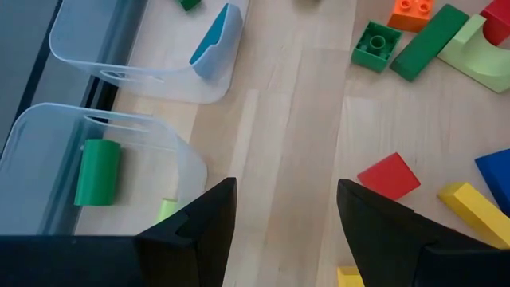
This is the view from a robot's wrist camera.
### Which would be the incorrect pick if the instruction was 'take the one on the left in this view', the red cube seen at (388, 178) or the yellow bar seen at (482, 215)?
the yellow bar

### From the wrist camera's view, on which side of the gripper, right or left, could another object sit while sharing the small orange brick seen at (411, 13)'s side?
right

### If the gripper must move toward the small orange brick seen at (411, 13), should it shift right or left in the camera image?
right

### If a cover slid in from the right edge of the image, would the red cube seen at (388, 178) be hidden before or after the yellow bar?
after

